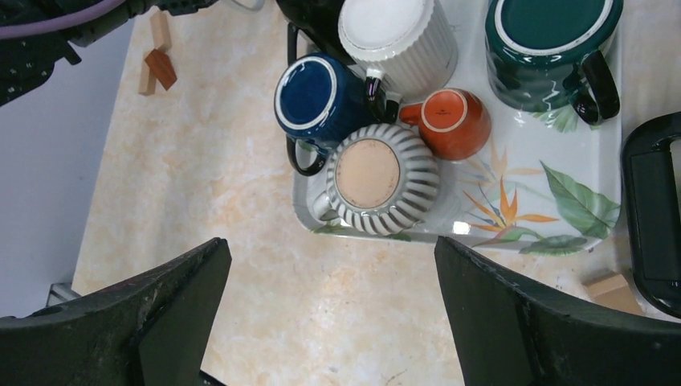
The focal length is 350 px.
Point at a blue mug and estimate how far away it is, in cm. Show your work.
Position in the image: (322, 112)
Edge pixels: (286, 134), (354, 75)
Size in the image = √((354 - 286)² + (134 - 75)²) = 90 px
Physical size ≈ 8.3 cm
Depth = focal length · physical size / size in the image = 350 · 8.3 / 90 = 32.3 cm
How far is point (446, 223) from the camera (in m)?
0.333
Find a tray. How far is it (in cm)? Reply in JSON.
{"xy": [528, 200], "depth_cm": 30.2}
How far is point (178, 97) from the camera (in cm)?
56.3
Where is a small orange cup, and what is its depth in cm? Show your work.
Position in the image: (450, 117)
Edge pixels: (426, 143), (474, 95)
Size in the image = √((474 - 426)² + (143 - 95)²) = 68 px
Physical size ≈ 5.6 cm
Depth = focal length · physical size / size in the image = 350 · 5.6 / 68 = 28.8 cm
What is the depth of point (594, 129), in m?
0.285
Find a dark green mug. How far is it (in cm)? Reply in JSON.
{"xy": [549, 35], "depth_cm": 23.2}
